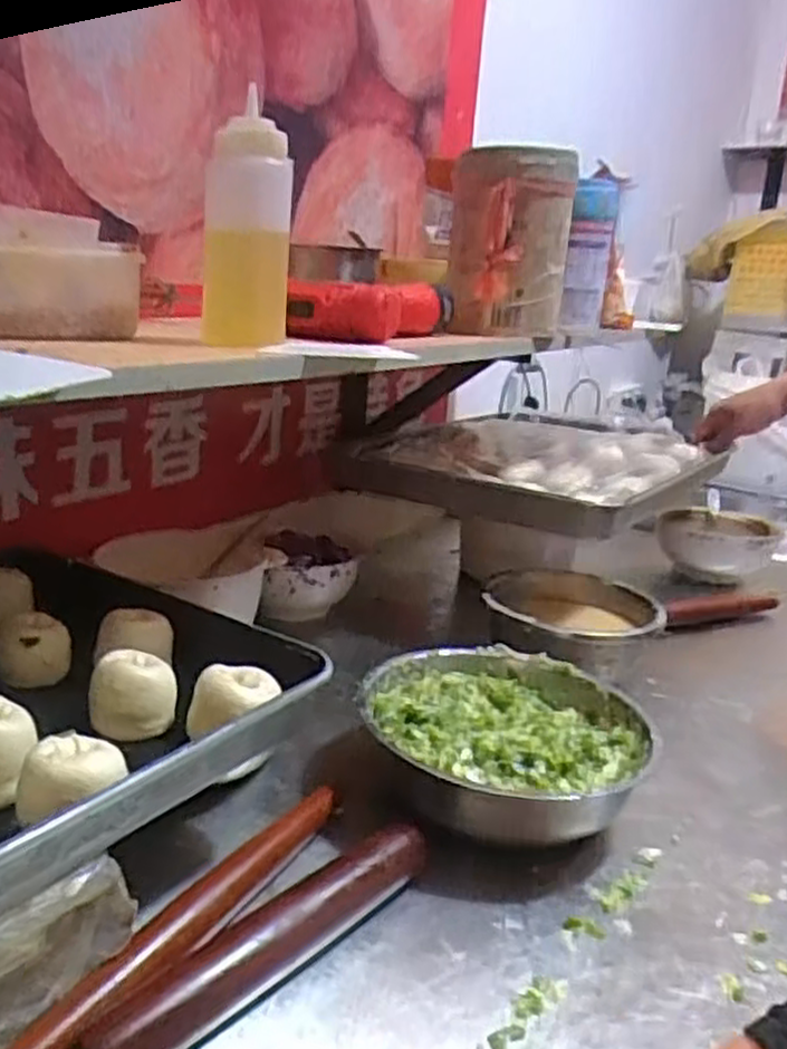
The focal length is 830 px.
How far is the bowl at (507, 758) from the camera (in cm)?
70.2
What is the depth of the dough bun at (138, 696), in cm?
57.9
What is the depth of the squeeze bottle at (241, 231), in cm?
66.3
